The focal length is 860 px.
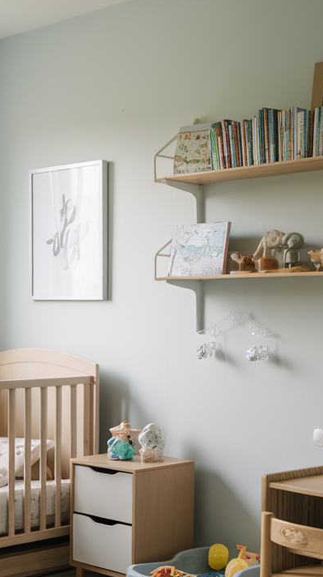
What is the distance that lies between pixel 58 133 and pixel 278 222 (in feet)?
4.70

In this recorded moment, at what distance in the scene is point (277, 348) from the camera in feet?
11.3

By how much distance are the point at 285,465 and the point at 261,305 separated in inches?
25.7

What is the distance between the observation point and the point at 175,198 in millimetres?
3851

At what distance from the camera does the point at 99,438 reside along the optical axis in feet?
13.2

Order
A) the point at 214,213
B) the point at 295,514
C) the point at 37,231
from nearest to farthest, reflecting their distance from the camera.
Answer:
the point at 295,514, the point at 214,213, the point at 37,231

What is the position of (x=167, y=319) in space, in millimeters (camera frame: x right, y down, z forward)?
(29, 140, 3851)

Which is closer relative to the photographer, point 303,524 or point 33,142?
point 303,524

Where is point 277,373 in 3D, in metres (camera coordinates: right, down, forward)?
(0.46, 0.34, 3.44)

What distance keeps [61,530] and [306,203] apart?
5.73 ft

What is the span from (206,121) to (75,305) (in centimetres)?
113

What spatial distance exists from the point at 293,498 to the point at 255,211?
46.1 inches

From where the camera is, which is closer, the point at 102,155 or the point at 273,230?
the point at 273,230

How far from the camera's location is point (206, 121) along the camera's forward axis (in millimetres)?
3750

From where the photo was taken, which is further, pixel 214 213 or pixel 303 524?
pixel 214 213

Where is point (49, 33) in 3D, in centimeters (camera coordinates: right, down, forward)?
(-56, -127, 445)

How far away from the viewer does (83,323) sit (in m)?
4.22

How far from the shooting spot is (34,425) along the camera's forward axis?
414cm

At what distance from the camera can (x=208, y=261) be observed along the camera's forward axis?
140 inches

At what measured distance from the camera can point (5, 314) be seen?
464 centimetres

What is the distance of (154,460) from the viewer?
11.7 feet

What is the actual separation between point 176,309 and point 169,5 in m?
1.33

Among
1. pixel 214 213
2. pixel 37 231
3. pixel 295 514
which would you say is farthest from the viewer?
pixel 37 231
